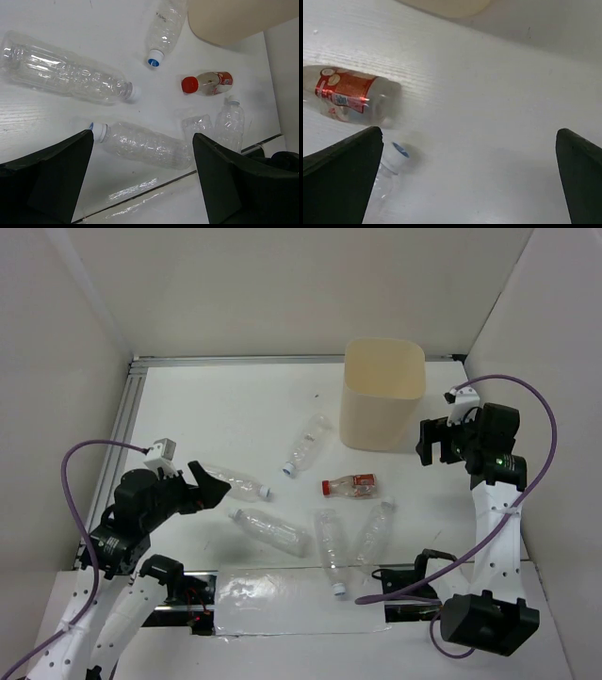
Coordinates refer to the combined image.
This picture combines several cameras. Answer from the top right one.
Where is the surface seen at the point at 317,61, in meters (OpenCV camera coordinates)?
(-0.165, -0.062, 0.381)

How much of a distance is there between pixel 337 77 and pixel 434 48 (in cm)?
11.5

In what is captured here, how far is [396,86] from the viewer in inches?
14.71

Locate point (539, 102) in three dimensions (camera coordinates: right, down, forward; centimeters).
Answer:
(10.5, -1.1, 36.0)

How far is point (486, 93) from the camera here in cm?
36.5

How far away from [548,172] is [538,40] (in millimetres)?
162

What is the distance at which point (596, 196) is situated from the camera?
9.5 centimetres

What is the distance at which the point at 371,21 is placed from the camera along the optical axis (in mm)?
376

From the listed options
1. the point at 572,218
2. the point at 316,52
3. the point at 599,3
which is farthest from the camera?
the point at 316,52

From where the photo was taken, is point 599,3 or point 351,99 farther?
point 599,3

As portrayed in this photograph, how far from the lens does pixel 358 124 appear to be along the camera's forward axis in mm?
377

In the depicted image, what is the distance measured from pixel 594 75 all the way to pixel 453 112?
0.586 ft

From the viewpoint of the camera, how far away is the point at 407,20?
14.66 inches

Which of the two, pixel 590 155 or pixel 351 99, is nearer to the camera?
pixel 590 155

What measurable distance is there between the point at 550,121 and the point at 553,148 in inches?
1.33

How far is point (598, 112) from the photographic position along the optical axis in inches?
13.97

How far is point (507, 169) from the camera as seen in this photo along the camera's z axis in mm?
364

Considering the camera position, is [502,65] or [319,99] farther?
[502,65]

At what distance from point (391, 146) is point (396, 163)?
22 mm

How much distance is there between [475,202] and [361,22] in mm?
260

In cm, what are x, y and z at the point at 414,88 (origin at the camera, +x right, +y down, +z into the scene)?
(-4.6, -2.9, 37.2)

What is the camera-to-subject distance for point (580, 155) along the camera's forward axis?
0.359ft

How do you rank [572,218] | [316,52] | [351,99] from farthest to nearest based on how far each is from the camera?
1. [316,52]
2. [351,99]
3. [572,218]
